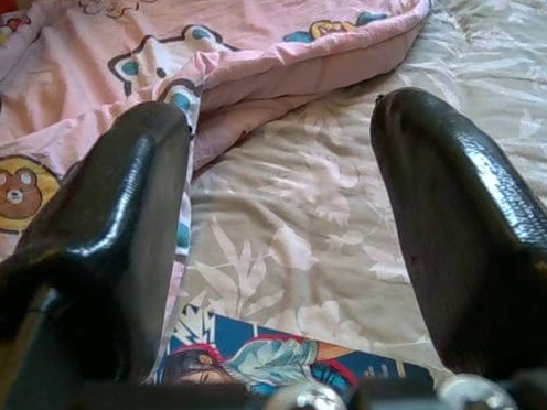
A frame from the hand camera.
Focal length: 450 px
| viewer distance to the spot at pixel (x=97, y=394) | 52 millimeters |
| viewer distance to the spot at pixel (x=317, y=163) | 512 millimeters |
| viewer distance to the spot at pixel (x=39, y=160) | 425 millimeters |
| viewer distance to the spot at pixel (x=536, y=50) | 630 millimeters |
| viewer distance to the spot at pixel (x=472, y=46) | 642 millimeters |
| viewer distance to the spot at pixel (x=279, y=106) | 548 millimeters |
